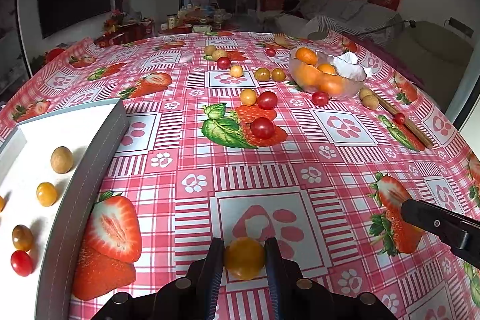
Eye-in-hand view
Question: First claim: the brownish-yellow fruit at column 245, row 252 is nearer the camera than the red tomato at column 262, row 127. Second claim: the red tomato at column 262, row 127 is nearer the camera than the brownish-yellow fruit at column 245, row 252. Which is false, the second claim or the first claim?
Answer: the second claim

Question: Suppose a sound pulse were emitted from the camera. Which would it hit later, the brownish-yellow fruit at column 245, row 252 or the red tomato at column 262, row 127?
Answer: the red tomato

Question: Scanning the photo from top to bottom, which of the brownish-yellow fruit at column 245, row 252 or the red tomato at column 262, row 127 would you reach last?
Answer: the brownish-yellow fruit

